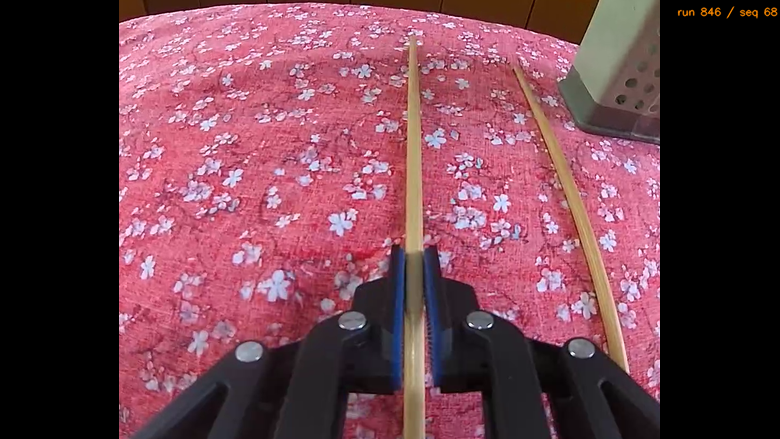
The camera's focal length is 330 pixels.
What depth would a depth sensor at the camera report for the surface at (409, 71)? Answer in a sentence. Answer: The surface at (409, 71) sits 19.6 cm from the camera.
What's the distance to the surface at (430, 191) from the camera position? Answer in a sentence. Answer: The surface at (430, 191) appears at a camera distance of 14.9 cm.
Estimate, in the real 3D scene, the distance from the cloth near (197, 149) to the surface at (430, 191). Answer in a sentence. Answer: The direct distance between the cloth near (197, 149) and the surface at (430, 191) works out to 12.4 cm.
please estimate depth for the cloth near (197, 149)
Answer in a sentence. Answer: The cloth near (197, 149) sits 15.3 cm from the camera.
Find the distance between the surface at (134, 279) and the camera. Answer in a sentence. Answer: Along the camera's viewing axis, the surface at (134, 279) is 11.3 cm out.
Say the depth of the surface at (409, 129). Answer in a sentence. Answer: Measured from the camera, the surface at (409, 129) is 16.5 cm away.
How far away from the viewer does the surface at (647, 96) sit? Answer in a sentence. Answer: The distance between the lens and the surface at (647, 96) is 15.5 cm.
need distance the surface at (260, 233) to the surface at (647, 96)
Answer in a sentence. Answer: distance from the surface at (260, 233) to the surface at (647, 96) is roughly 23.9 cm
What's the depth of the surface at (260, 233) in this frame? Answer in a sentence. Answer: Looking through the camera, the surface at (260, 233) is about 13.2 cm away.
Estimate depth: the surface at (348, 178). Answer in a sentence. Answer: The z-distance from the camera to the surface at (348, 178) is 15.0 cm.
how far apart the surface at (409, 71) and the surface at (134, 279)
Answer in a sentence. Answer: Measured point to point, the surface at (409, 71) and the surface at (134, 279) are 19.5 cm apart.
